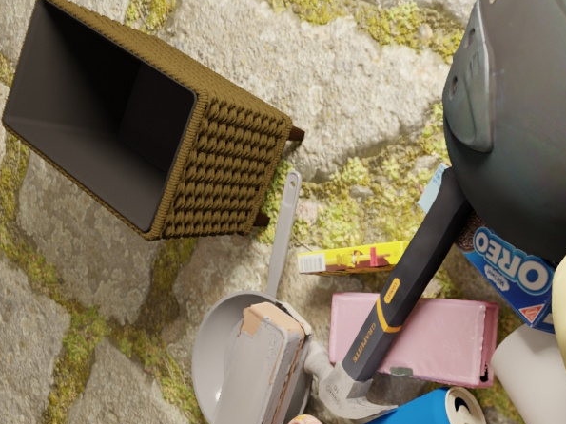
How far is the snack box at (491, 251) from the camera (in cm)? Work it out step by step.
Edges: (425, 188), (554, 330)
Actual size ~ 19.1 cm
Apparent size = sqrt((554 - 425)**2 + (330 - 188)**2) = 192 px
Focal length ~ 870 px
Distance from the camera = focal length * actual size / apparent size = 870 * 19.1 / 192 = 86.5 cm
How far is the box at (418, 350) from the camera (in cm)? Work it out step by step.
Edges: (329, 331), (495, 344)
Actual size ~ 18.5 cm
Apparent size = sqrt((495 - 329)**2 + (344 - 331)**2) = 167 px
Distance from the camera = focal length * actual size / apparent size = 870 * 18.5 / 167 = 96.4 cm
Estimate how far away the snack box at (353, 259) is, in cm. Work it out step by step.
Edges: (298, 265), (403, 254)
Actual size ~ 12.1 cm
Apparent size = sqrt((403 - 298)**2 + (265 - 254)**2) = 106 px
Distance from the camera = focal length * actual size / apparent size = 870 * 12.1 / 106 = 99.3 cm
